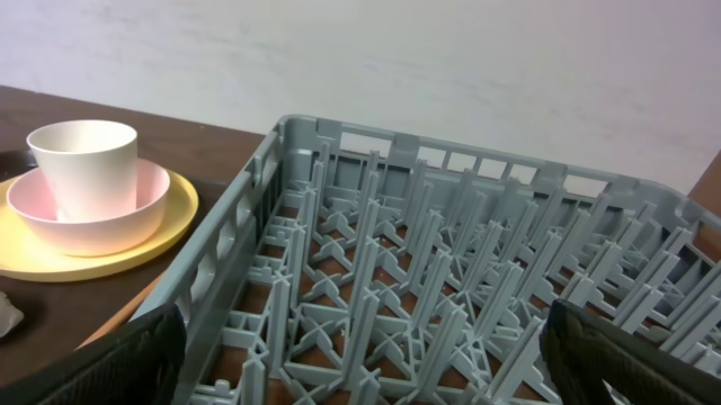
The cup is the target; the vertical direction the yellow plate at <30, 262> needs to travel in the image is up.
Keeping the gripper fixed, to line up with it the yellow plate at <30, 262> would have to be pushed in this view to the right.
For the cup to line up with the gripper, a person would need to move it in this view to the right.
